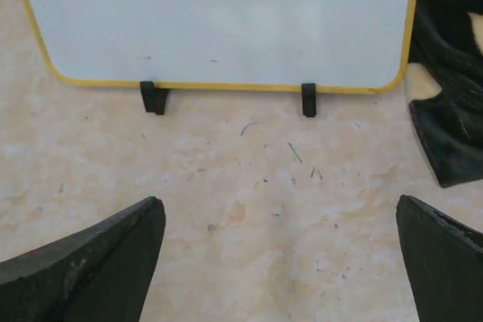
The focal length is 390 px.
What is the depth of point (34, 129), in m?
0.398
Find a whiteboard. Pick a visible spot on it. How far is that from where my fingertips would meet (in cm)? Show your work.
Where the fingertips would meet: pixel (280, 204), depth ≈ 14.9 cm
Whiteboard: pixel (236, 11), depth ≈ 33.4 cm
Ahead = object depth − fingertip depth = 33.4 − 14.9 = 18.5 cm
Right of the fingertips ≈ -4.3 cm
Down from the fingertips ≈ -14.1 cm
Total distance = √(ahead² + right² + down²) = √(18.5² + (-4.3)² + (-14.1)²) = 23.7 cm
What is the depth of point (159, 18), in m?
0.346
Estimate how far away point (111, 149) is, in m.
0.383
